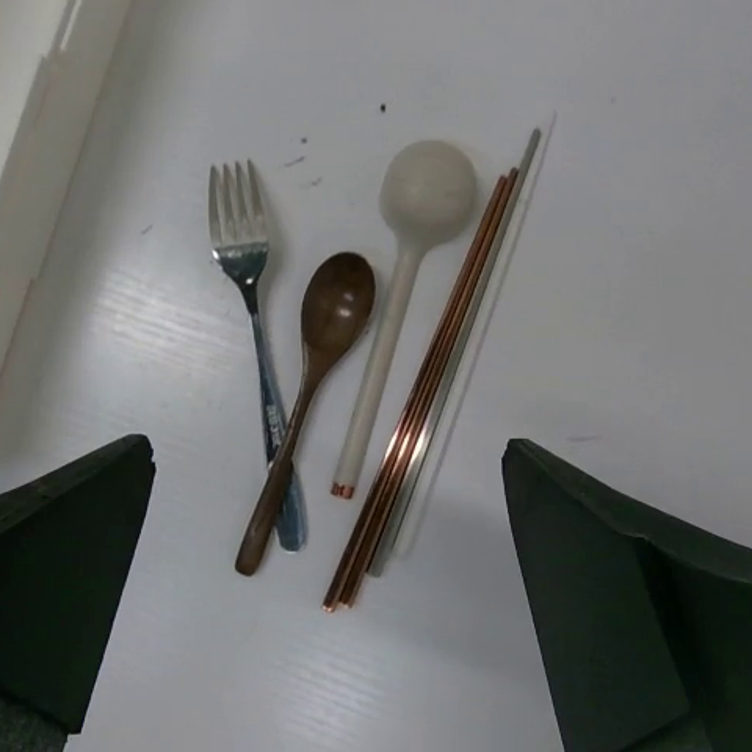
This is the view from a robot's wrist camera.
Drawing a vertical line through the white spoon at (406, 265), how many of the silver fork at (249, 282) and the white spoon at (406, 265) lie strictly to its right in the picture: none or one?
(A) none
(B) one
A
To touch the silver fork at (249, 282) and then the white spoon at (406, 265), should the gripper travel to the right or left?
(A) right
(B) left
A
